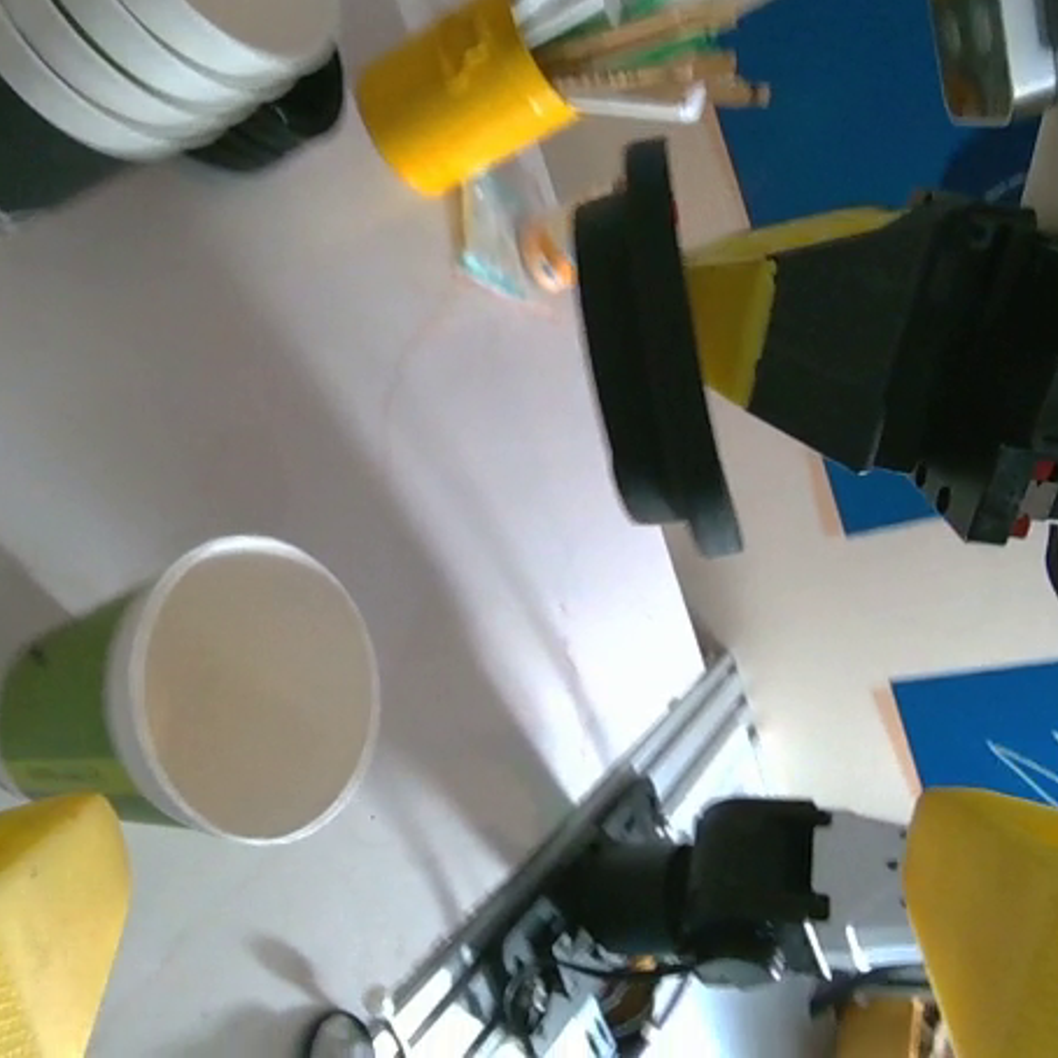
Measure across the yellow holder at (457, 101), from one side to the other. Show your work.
Actual size ~ 8.4 cm
Opposite edges: (425, 32), (496, 163)
Size in pixels = sqrt((496 - 425)**2 + (163 - 32)**2) = 149 px
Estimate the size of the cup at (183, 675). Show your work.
Actual size ~ 11.0 cm
Opposite edges: (32, 647), (377, 713)
Size in pixels = sqrt((377 - 32)**2 + (713 - 647)**2) = 351 px
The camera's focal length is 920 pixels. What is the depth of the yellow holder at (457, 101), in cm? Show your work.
Distance = focal length * actual size / size in pixels = 920 * 8.4 / 149 = 51.9 cm
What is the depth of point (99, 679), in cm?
24.4
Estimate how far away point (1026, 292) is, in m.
0.201
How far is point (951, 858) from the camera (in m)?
0.085
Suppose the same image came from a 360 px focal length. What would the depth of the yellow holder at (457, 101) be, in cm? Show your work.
Distance = focal length * actual size / size in pixels = 360 * 8.4 / 149 = 20.3 cm
